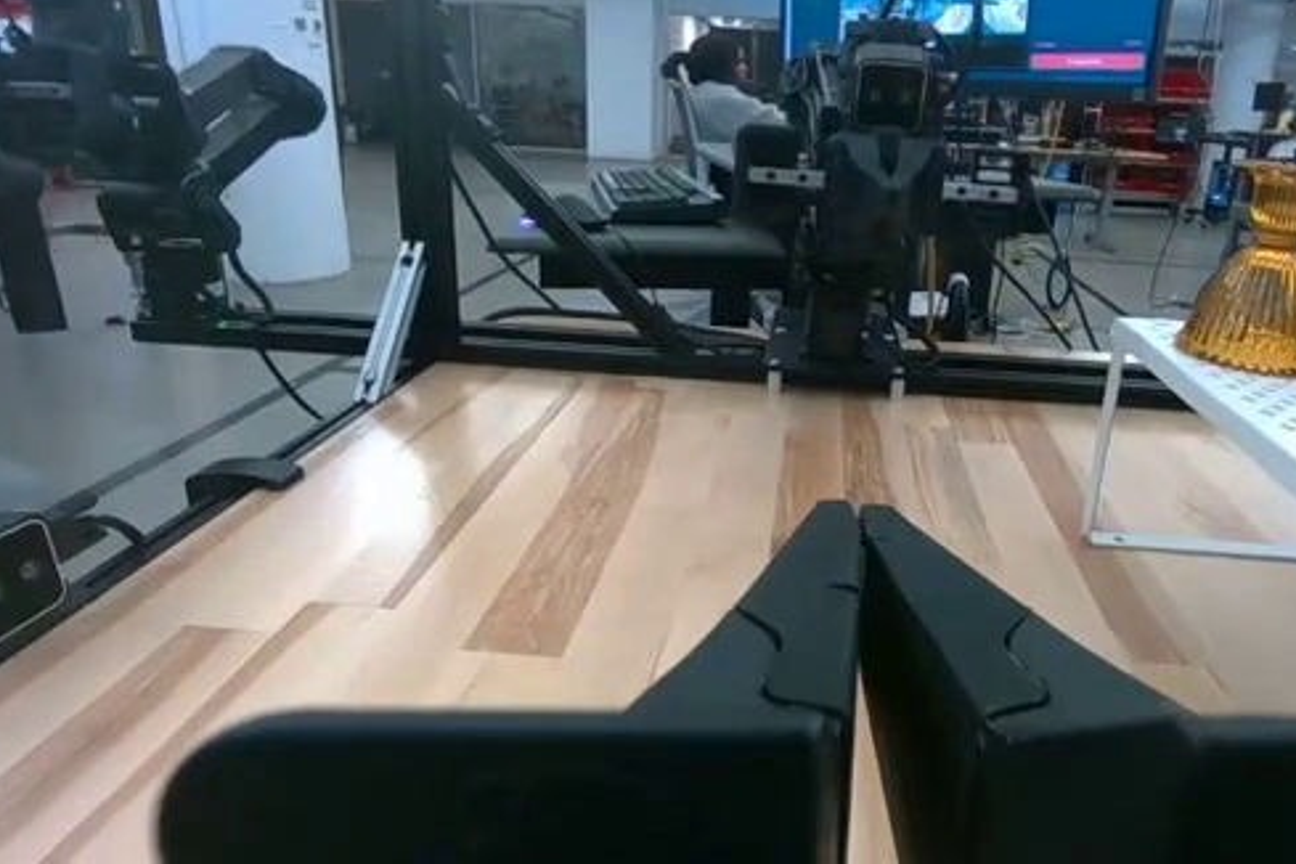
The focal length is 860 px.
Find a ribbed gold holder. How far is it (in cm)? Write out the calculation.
Location: (1254, 329)
Edge pixels: (1253, 370), (1268, 161)
Size in pixels = sqrt((1268 - 1253)^2 + (370 - 161)^2) = 210 px
Actual size: about 9.6 cm
Distance = focal length * actual size / size in pixels = 860 * 9.6 / 210 = 39.3 cm
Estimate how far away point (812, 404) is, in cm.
71.0
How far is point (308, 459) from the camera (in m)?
0.557
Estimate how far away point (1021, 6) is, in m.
1.026
